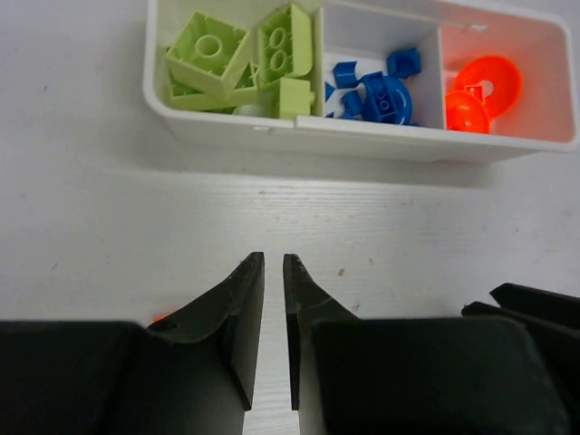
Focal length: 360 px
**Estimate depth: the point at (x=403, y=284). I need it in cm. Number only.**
26.1

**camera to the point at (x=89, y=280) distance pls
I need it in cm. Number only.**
21.0

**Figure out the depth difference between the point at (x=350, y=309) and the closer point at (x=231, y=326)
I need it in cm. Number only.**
17.3

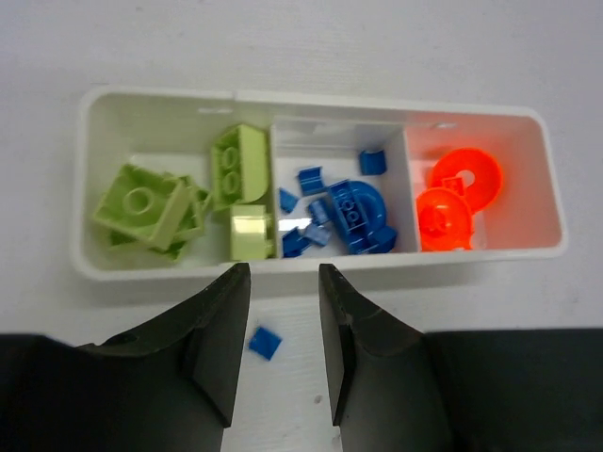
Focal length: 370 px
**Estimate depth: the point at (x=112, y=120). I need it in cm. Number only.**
19.9

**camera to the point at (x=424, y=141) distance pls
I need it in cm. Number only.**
25.5

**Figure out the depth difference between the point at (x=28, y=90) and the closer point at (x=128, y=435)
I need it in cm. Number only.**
18.1

